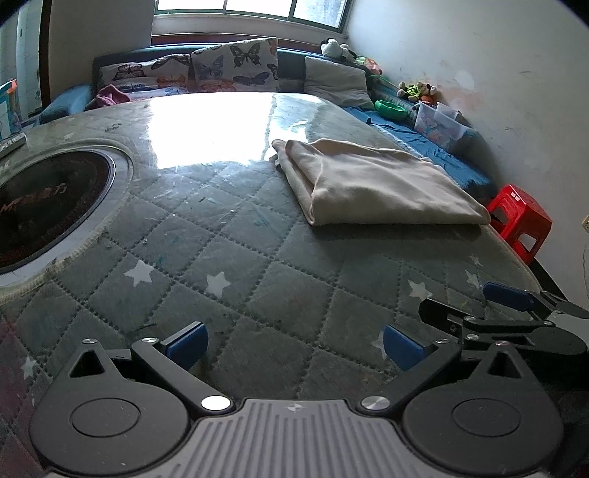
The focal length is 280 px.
- the quilted table near (257, 257) camera distance: 0.218 meters
- true distance the quilted table near (257, 257) to pixel (418, 285): 0.146 meters
- lens-to-pixel (118, 58) distance: 1.153 meters
- pixel (263, 65) camera range: 1.596 meters
- Distance (pixel (263, 65), pixel (118, 58)): 1.044 meters
- pixel (62, 227) z distance from camera: 0.198 meters
- pixel (318, 56) minus pixel (335, 253) depth: 1.608 meters
